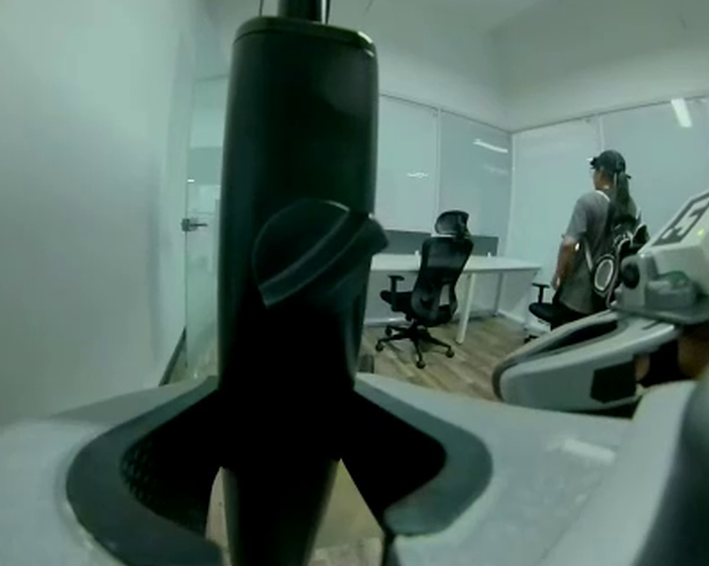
Which has the larger distance to the camera, pixel (421,93) or the post near (298,241)?
pixel (421,93)

Please compute the straight-line distance between the post near (298,241) and pixel (389,70). (Unit: metres) No need to be exact.
3.2m

How much distance separates the camera from pixel (91,150) in metres? No need to be exact.
0.5m

How do pixel (57,203) and pixel (439,210) compare, which is closer to the camera?
pixel (57,203)

Compared with pixel (389,70), is pixel (243,120) closer to the camera?
yes

how far away is pixel (353,25) from the camera in this shot
(Unit: metres) No need to be exact.
2.1m

What's the straight distance from pixel (243,120) over to pixel (91,150) in metres? No need to be exact.
0.9m

